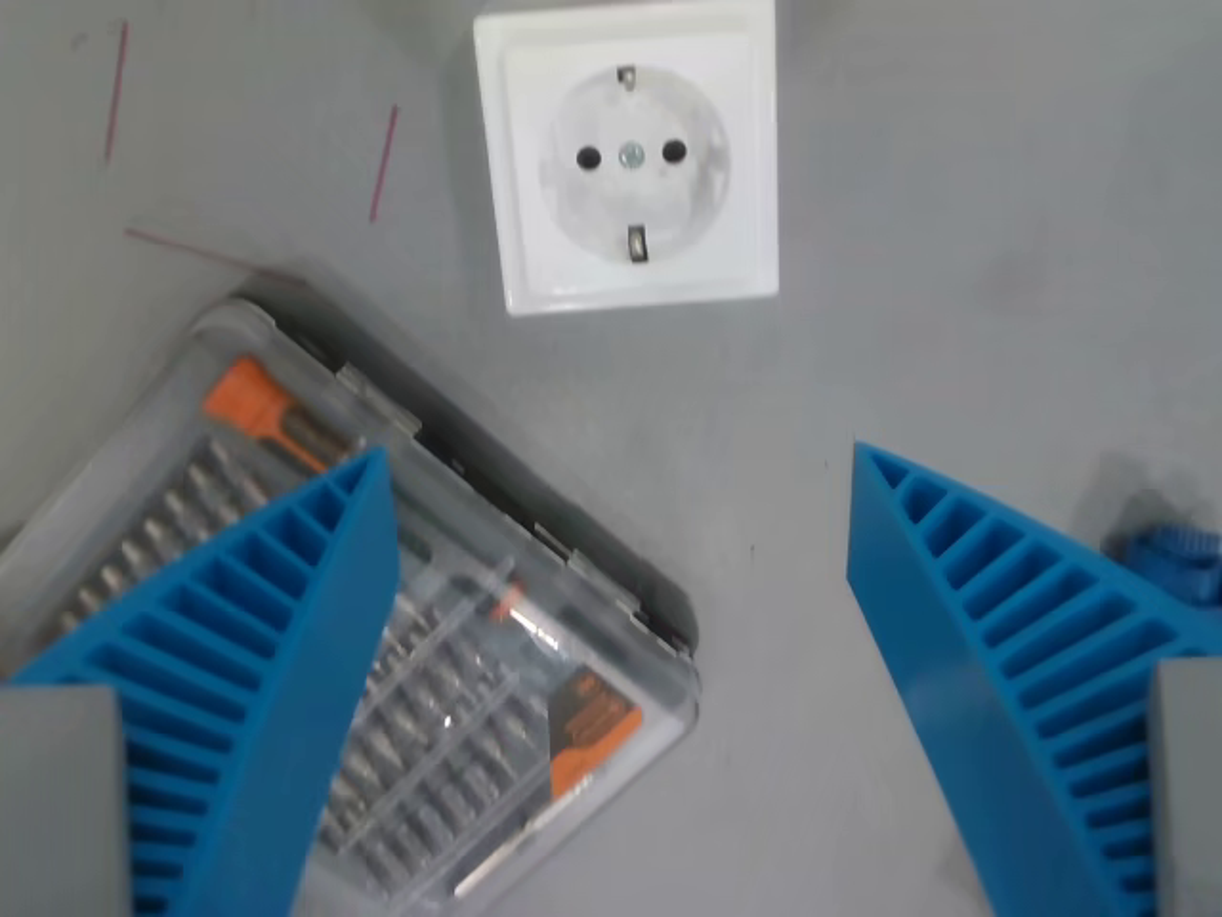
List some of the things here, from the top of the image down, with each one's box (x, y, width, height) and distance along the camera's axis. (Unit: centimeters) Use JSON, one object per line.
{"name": "white power socket", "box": [475, 0, 304, 315], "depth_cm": 25.5}
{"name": "screwdriver bit set case", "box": [0, 300, 699, 617], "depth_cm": 32.4}
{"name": "blue plastic object", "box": [1125, 525, 97, 84], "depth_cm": 31.4}

